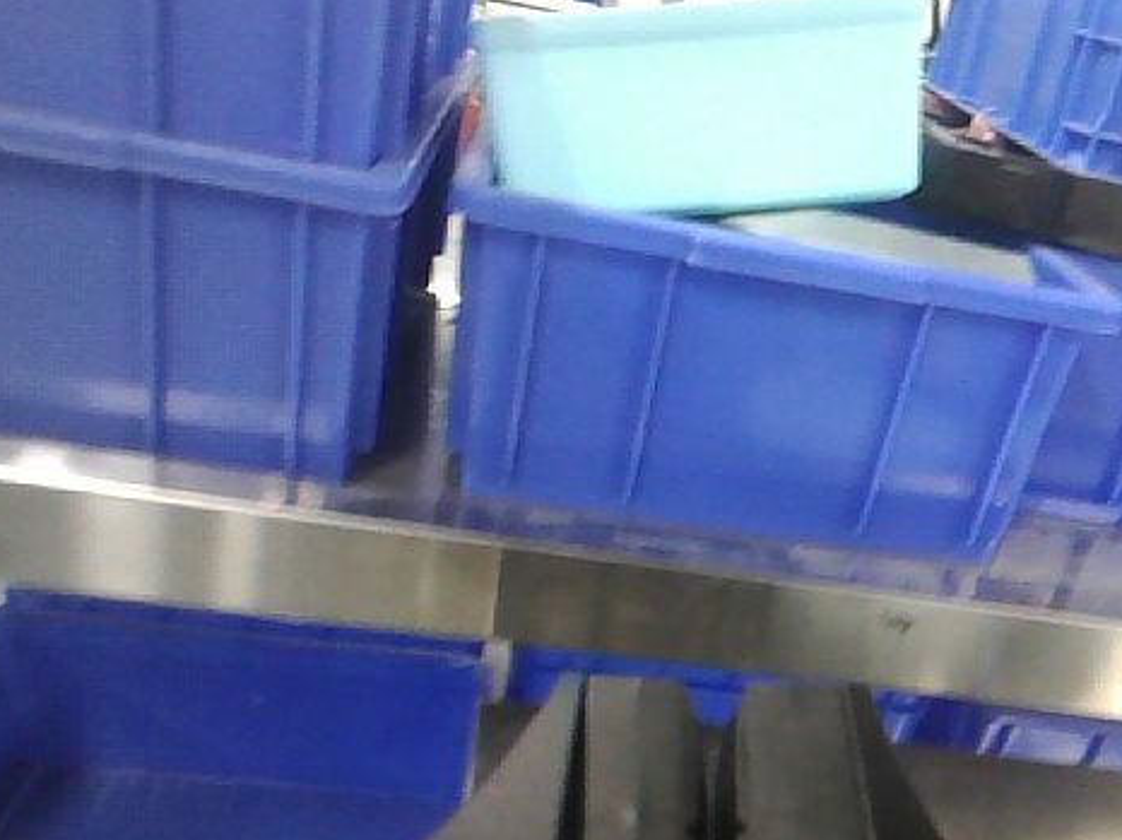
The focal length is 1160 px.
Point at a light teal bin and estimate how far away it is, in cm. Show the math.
Pixel: (704, 99)
Endpoints: (487, 120), (920, 93)
Apparent size = sqrt((920 - 487)^2 + (120 - 93)^2) = 434 px
True size ≈ 21.9 cm
Depth = focal length * true size / apparent size = 1160 * 21.9 / 434 = 58.5 cm
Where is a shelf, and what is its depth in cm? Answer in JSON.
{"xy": [653, 607], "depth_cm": 60.0}
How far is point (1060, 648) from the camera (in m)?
0.65
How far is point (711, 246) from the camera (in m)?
0.55
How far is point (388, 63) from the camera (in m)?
0.52
